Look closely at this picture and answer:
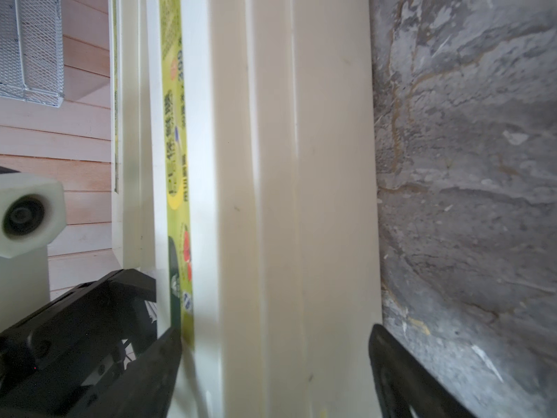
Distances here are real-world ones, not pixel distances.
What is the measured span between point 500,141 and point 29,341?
0.746 feet

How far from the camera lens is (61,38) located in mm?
427

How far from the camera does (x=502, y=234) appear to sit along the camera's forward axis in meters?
0.096

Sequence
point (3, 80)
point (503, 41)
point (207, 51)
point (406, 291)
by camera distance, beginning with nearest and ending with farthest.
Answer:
point (207, 51), point (503, 41), point (406, 291), point (3, 80)

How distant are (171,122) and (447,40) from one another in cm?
12.8

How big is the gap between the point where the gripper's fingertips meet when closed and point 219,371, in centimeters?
2.8

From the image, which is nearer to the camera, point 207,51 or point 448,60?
point 207,51

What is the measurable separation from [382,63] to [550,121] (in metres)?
0.075

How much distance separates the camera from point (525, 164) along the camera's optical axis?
0.090 metres

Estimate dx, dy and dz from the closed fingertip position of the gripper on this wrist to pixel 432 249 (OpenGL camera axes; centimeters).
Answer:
(7.5, 3.1, -1.9)

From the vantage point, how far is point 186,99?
84mm

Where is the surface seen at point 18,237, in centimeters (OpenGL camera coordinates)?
(-12.3, -1.2, -11.0)

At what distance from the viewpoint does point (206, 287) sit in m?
0.079

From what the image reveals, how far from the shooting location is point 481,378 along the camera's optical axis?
103 mm

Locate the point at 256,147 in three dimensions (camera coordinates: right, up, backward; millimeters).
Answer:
(-8, 20, -79)

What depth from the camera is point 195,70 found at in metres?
0.077

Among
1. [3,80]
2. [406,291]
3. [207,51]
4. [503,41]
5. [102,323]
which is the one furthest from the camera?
[3,80]

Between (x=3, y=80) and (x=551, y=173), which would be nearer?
(x=551, y=173)

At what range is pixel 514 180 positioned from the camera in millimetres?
93

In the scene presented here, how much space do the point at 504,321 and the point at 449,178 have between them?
5.9cm

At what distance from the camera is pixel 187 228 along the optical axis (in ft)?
0.292

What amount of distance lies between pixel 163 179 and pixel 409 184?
12.3cm

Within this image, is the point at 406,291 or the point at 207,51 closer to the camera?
the point at 207,51

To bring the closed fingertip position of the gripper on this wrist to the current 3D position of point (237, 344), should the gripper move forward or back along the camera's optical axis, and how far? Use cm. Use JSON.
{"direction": "back", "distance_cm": 1.8}

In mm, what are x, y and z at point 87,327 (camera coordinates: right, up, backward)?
(-117, -68, -143)

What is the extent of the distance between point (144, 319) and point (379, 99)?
0.657ft

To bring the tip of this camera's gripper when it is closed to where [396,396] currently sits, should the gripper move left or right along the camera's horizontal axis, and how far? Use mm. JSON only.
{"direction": "right", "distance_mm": 40}
